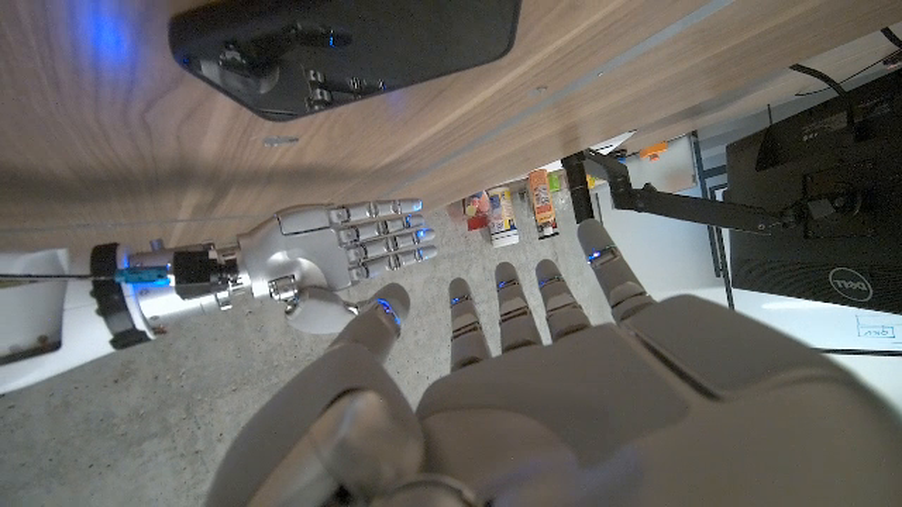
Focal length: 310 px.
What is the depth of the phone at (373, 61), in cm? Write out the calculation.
Real size ≈ 17.4 cm
Endpoints: (176, 61), (493, 61)
Apparent size = 493 - 176 = 317 px
Depth = focal length * real size / apparent size = 310 * 17.4 / 317 = 17.0 cm
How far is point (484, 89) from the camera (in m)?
0.265
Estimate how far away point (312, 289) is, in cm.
30.9
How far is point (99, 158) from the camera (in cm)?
25.6
